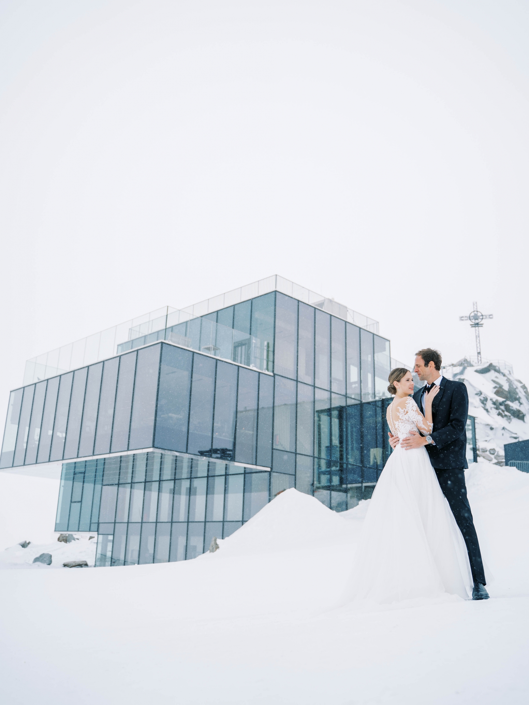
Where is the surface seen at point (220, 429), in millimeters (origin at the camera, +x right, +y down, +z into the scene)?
(-1767, 3095, 21172)

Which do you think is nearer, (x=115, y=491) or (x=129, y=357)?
(x=129, y=357)

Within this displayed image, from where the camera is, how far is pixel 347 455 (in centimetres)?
2622

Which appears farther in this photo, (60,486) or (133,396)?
(60,486)

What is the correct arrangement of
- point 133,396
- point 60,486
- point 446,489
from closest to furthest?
point 446,489 → point 133,396 → point 60,486

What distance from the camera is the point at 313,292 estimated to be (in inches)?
1074

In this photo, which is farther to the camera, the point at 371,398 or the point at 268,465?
the point at 371,398

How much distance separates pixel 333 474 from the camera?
82.8ft

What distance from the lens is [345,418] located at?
26.7m

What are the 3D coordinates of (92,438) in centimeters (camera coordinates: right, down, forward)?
(-724, 363, 2208)

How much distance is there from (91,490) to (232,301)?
42.9ft

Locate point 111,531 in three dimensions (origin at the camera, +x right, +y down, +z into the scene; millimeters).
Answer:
(-7843, 9184, 26922)

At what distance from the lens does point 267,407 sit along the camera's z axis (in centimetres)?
2308

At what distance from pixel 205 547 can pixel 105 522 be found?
25.7 ft

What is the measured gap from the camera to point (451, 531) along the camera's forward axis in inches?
185

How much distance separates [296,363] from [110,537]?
43.2ft

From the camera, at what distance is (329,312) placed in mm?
27609

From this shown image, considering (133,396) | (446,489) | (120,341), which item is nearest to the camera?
(446,489)

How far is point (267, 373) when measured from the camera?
77.4ft

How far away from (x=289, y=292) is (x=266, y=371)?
183 inches

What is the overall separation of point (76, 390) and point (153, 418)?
679 cm

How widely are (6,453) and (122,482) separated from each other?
6.45 m

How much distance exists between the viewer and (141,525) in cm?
2555
